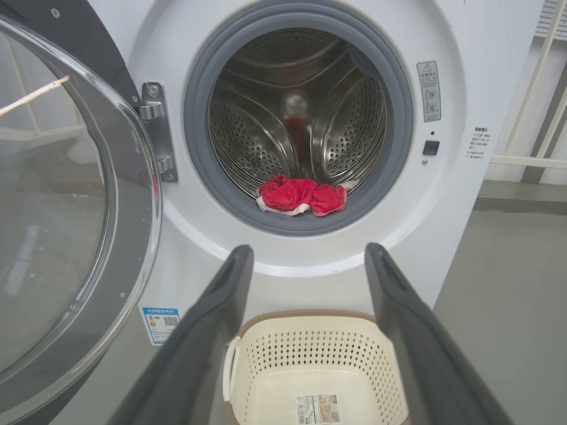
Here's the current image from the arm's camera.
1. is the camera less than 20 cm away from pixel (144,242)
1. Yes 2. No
2.
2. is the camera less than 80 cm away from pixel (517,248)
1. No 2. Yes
1.
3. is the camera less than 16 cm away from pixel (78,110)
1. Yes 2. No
2.
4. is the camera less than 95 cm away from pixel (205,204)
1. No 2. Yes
2.
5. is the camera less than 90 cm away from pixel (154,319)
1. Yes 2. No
1.
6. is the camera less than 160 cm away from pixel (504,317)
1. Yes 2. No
1.
